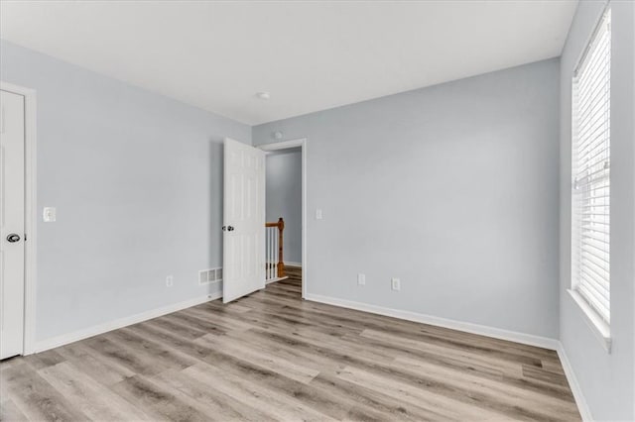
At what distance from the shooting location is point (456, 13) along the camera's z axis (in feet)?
6.73

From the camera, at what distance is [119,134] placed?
309 cm

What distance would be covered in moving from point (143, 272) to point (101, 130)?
4.93 ft

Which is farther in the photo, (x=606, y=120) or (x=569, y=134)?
(x=569, y=134)

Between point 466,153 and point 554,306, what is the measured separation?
60.6 inches

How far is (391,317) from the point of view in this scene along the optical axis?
340cm

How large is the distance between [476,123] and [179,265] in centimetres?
360

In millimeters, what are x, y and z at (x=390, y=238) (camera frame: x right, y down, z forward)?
(825, 309, 3459)

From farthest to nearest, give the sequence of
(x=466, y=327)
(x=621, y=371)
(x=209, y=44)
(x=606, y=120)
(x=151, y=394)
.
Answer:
(x=466, y=327)
(x=209, y=44)
(x=151, y=394)
(x=606, y=120)
(x=621, y=371)

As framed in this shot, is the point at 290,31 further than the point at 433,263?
No

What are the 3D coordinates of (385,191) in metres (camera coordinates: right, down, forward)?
(0.78, -0.22, 3.49)

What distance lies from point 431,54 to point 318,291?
2922mm

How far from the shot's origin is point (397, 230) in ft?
11.2

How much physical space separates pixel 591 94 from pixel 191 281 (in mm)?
4066

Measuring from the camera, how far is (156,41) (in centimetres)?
239

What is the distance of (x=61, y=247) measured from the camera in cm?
266

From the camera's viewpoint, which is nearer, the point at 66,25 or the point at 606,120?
the point at 606,120

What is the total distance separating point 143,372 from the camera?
220 centimetres

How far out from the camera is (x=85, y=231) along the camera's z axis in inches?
111

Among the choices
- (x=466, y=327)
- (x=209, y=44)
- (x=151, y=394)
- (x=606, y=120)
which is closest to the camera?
(x=606, y=120)

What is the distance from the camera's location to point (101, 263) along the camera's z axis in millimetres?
2936

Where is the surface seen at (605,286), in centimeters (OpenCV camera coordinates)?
(143, 38, 152)

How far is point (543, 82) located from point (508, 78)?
27 cm
